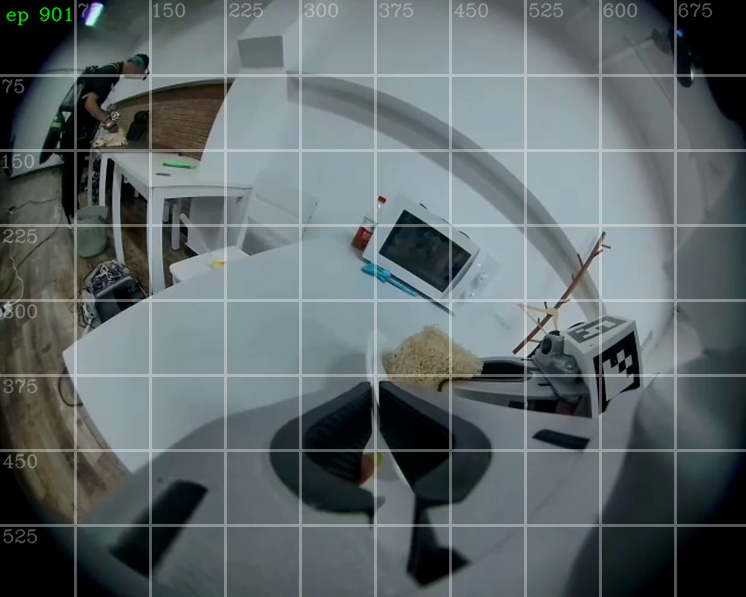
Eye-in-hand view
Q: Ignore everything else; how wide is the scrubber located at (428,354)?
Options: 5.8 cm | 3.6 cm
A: 5.8 cm
